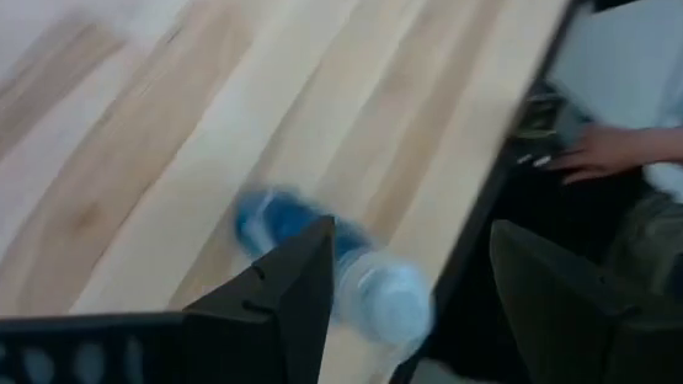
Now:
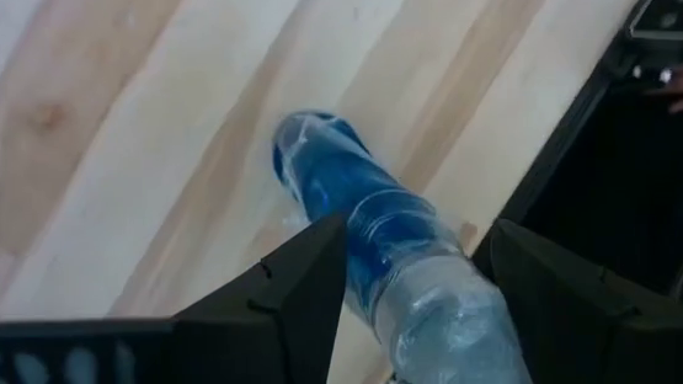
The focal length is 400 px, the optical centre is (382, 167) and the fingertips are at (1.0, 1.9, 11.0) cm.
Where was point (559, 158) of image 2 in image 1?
[481, 224]
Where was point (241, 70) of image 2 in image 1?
[239, 170]
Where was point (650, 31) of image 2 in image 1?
[527, 131]
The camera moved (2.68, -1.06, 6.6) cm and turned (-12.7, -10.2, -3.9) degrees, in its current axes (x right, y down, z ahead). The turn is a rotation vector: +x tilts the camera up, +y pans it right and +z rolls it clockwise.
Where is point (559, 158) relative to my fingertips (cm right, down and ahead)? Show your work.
In image 1: (481, 224)
Lens distortion: small, but there's too little parallax to triangulate reliably
Depth by eye ≈ 28.9 cm
Right of the camera = (x - centre x) * depth / focal length = (559 - 382) * 28.9 / 400 = 12.8 cm
Down from the camera = (y - centre y) * depth / focal length = (158 - 167) * 28.9 / 400 = -0.7 cm
Offset = (right, down, depth) - fingertips = (12.8, -0.7, 28.9) - (1.0, 1.9, 11.0) = (11.8, -2.6, 17.9) cm
Between the fingers? no
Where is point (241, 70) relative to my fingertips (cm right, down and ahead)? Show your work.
In image 1: (239, 170)
Lens distortion: small
Corrected for the turn = (239, 170) rotated by (12.7, 10.2, 3.9) degrees = (316, 75)
Disparity in x = 316 - 241 = 75 px
Pixels from centre = 316 - 382 = -66 px
Depth = (focal length * move right - pixels from centre * move ahead) / disparity = (400 * 2.68 - (-66) * 6.6) / 75 = (1072 - (-435.6)) / 75 = 1507.6 / 75 = 20.1 cm
Right of the camera = (x - centre x) * depth / focal length = (241 - 382) * 20.1 / 400 = -7.1 cm
Down from the camera = (y - centre y) * depth / focal length = (70 - 167) * 20.1 / 400 = -4.9 cm
Offset = (right, down, depth) - fingertips = (-7.1, -4.9, 20.1) - (1.0, 1.9, 11.0) = (-8.1, -6.8, 9.1) cm
Between the fingers? no
